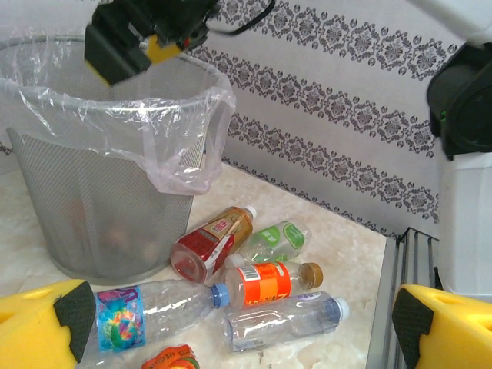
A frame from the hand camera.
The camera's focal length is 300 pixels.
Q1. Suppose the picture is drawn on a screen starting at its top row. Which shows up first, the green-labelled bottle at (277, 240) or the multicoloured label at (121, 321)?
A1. The green-labelled bottle

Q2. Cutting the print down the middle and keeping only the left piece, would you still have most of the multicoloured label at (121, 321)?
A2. Yes

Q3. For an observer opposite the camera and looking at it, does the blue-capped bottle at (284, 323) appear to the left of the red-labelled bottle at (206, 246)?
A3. Yes

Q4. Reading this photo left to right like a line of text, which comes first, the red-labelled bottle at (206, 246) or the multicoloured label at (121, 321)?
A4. The multicoloured label

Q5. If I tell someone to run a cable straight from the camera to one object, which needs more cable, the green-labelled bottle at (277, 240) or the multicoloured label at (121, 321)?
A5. The green-labelled bottle

